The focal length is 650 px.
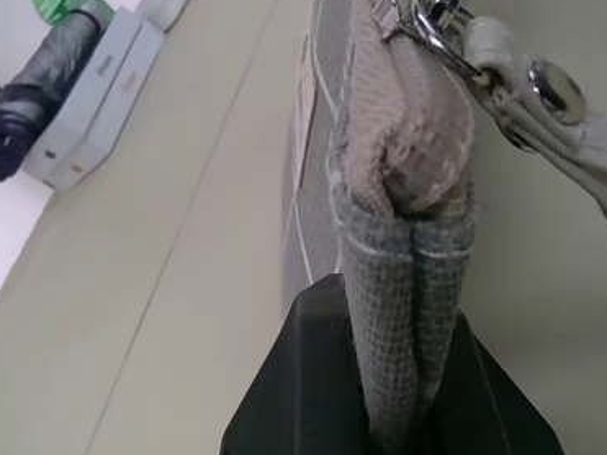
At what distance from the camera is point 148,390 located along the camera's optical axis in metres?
0.265

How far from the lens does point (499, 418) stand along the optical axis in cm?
6.4

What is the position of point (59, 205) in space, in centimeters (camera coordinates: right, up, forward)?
(-23.6, 2.1, 62.7)

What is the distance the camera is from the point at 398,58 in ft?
0.220

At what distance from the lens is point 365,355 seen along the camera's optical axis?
0.202 ft

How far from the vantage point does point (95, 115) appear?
1.882ft

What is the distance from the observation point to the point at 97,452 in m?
0.270

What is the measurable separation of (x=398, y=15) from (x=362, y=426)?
0.043 meters

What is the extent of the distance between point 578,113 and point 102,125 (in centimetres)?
55.2

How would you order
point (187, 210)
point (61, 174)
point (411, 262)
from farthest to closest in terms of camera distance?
1. point (61, 174)
2. point (187, 210)
3. point (411, 262)

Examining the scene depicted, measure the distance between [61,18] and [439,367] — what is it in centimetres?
71.4

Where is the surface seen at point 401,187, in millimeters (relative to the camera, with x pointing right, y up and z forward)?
(9, 4, 59)

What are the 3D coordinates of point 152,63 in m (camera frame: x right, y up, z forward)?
(-0.147, 0.160, 0.634)

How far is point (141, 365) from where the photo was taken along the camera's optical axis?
284 millimetres

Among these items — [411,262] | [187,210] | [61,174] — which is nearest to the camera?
[411,262]

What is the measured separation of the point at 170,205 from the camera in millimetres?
374

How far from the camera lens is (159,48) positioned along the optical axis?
2.136ft

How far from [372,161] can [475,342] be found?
2.7 centimetres

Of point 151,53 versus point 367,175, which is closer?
point 367,175

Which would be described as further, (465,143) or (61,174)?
(61,174)

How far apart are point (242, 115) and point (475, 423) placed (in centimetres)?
30.9

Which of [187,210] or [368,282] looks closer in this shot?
[368,282]
